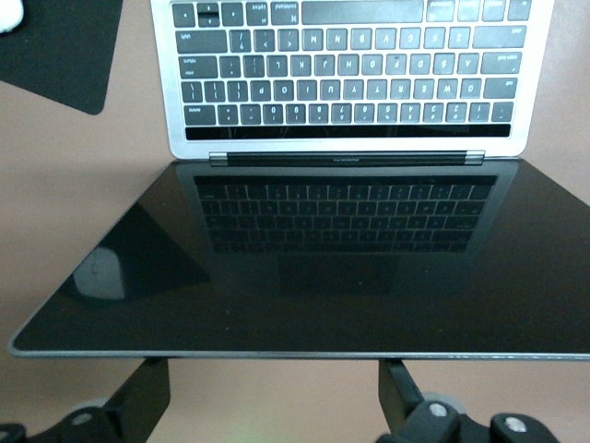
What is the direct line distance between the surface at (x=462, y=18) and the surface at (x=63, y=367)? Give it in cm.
I get 52 cm.
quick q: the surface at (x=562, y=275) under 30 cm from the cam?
Yes
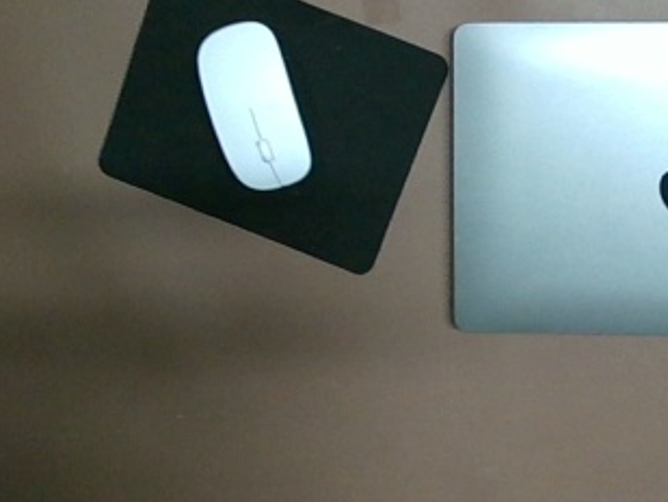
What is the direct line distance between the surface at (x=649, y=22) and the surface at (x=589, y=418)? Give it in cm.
I get 28 cm.
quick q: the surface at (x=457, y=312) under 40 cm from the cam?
No
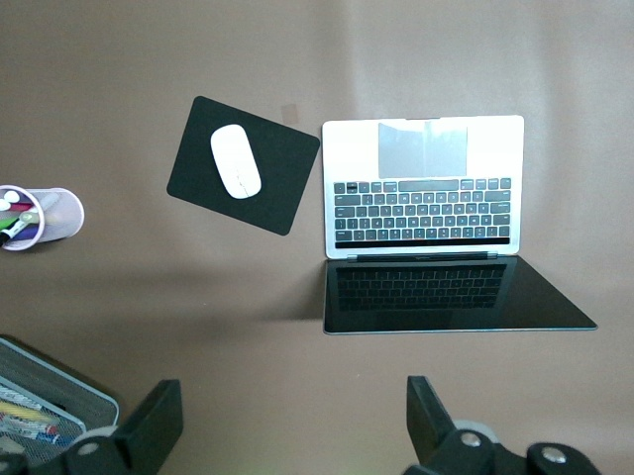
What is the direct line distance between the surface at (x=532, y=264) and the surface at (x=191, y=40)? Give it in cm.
I get 63 cm.
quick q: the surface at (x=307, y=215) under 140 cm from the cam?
Yes
